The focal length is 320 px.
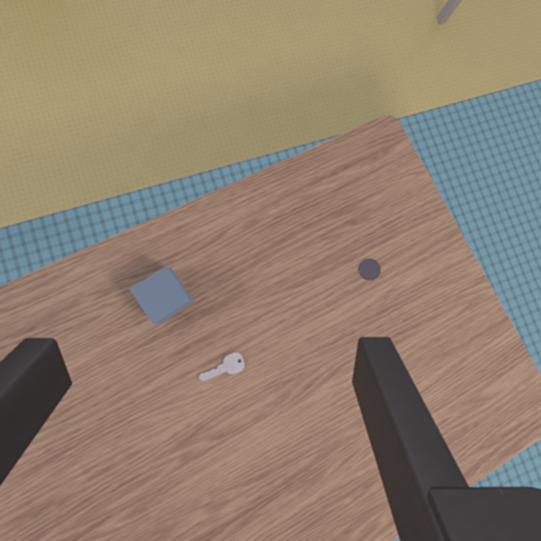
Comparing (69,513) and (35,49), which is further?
(35,49)

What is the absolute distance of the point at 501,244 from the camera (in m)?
0.378

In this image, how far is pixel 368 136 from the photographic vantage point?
1.233 feet

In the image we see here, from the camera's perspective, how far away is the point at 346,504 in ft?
1.061

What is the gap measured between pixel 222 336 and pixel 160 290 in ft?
0.263

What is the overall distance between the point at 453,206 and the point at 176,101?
1.148m

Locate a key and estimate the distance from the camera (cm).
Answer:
(226, 366), 32.4 cm

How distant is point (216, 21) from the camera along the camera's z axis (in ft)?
4.161

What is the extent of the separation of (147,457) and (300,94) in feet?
4.317

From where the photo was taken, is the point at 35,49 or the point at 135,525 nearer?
the point at 135,525

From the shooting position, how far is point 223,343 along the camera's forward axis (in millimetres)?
330

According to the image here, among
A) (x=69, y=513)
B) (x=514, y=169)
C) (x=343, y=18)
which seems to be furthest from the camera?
(x=343, y=18)

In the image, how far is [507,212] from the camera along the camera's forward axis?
15.14 inches

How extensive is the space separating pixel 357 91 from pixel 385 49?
23.2 cm

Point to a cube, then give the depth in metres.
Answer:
(162,295), 0.292 metres

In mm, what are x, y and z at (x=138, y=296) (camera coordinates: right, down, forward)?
(-118, 23, 290)

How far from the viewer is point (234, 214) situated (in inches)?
13.67

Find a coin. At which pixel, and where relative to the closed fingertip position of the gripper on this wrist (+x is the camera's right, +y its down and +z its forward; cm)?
[369,270], offset (12.8, -3.1, 24.6)

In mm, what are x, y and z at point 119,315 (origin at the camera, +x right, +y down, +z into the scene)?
(-150, 45, 322)

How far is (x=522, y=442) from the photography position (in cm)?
35.1
